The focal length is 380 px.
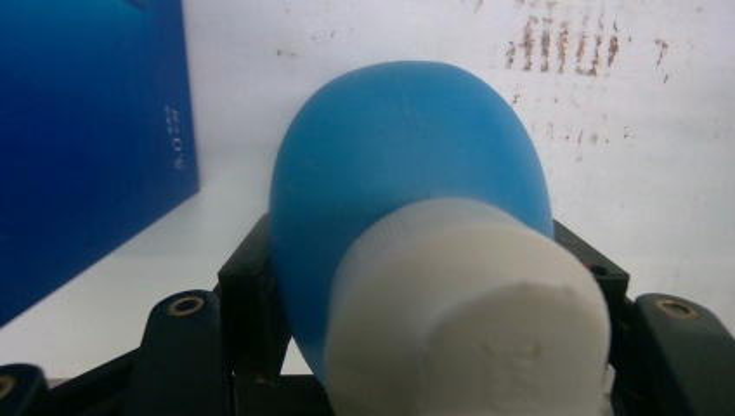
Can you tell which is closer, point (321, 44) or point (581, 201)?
point (321, 44)

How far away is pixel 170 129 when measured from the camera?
0.666 ft

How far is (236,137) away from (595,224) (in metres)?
0.27

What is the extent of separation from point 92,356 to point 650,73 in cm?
45.9

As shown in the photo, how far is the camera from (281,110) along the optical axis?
248mm

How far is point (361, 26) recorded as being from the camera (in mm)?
238

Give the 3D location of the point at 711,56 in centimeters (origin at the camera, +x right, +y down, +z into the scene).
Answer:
(24.5, -10.9, 26.7)

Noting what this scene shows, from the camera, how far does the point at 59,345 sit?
0.28 meters

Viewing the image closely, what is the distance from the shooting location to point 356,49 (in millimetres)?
242

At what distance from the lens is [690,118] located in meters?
0.28

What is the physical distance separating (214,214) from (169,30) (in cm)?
11.7

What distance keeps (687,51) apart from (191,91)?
0.34 m

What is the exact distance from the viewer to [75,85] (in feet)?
0.40

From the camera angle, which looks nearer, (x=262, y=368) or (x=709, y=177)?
(x=262, y=368)

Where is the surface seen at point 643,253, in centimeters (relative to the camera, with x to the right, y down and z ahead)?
(22.3, 3.7, 30.2)

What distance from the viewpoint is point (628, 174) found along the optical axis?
11.14 inches

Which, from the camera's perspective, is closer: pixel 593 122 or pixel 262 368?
pixel 262 368
